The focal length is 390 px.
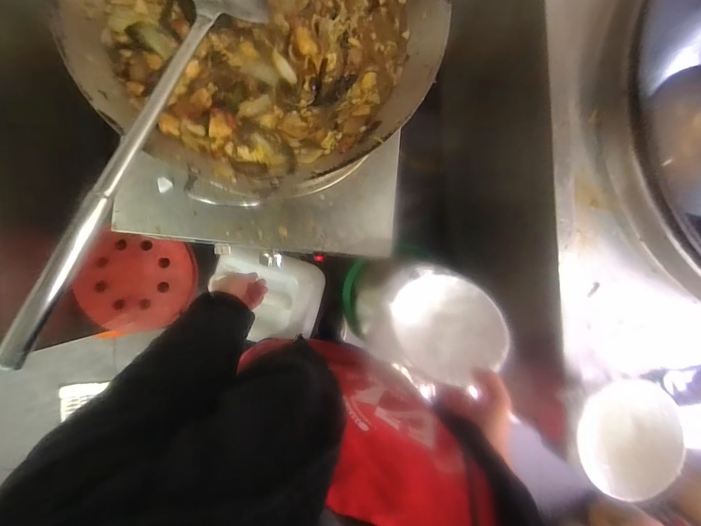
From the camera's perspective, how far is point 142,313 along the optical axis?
1.04 meters

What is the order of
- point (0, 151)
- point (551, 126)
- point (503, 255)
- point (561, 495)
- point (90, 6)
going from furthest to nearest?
point (561, 495), point (0, 151), point (503, 255), point (551, 126), point (90, 6)

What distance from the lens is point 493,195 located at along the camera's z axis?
2.908 ft

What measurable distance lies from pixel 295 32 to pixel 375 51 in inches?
4.48

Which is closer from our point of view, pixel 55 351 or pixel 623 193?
pixel 623 193

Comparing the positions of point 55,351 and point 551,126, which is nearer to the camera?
point 551,126

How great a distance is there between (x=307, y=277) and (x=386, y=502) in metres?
0.78

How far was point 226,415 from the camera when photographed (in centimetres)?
27.1

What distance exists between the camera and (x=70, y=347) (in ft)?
4.54

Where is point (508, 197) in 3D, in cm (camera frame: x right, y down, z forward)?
(33.6, -14.0, 82.0)

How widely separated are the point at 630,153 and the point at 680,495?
1.57 m

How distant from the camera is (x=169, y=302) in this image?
1046mm

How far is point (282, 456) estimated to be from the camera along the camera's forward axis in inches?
9.18

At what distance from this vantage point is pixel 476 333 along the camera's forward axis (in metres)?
0.57

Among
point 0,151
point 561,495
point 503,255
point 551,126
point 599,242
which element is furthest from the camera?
point 561,495

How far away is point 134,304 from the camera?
3.433 ft

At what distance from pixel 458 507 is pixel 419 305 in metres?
0.32

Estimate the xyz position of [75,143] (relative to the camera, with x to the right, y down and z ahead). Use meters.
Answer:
(-0.803, -0.348, 1.124)

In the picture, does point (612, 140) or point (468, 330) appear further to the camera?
point (612, 140)

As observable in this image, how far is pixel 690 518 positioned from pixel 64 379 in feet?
7.79

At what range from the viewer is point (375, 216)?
0.71 m

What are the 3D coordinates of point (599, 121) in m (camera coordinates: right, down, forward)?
(0.457, -0.259, 0.706)

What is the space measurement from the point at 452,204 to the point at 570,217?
47.7 cm
